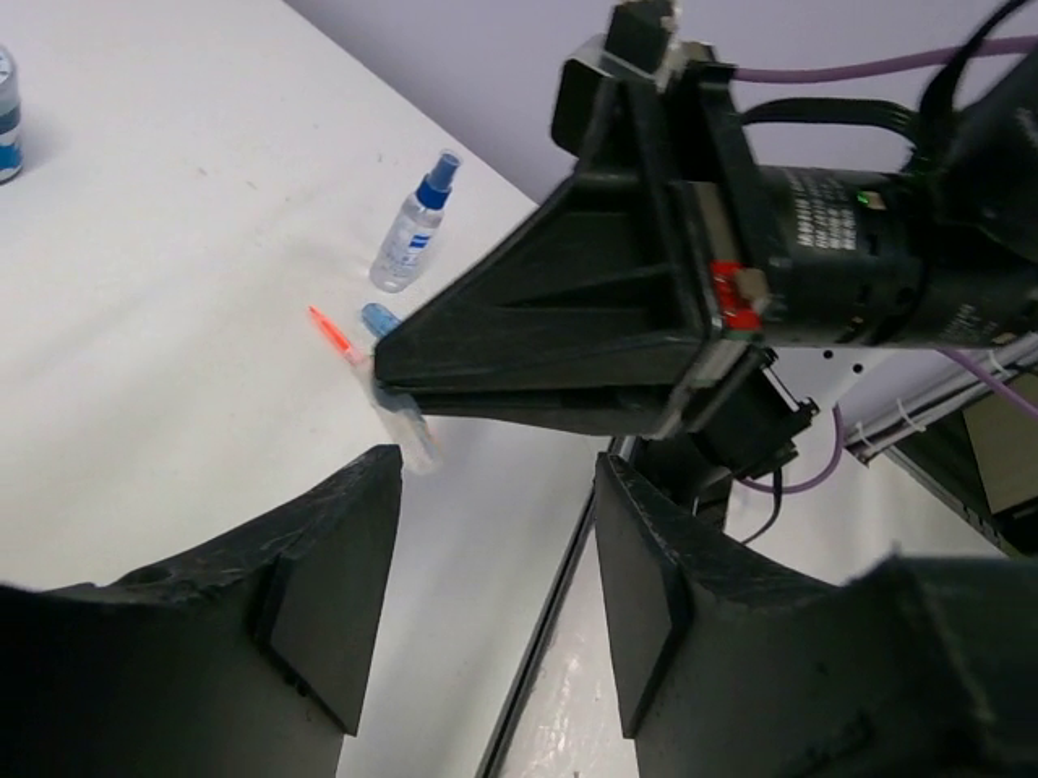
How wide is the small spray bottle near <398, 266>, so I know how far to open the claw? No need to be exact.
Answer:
3 cm
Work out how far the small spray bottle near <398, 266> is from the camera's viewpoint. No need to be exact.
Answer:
51 cm
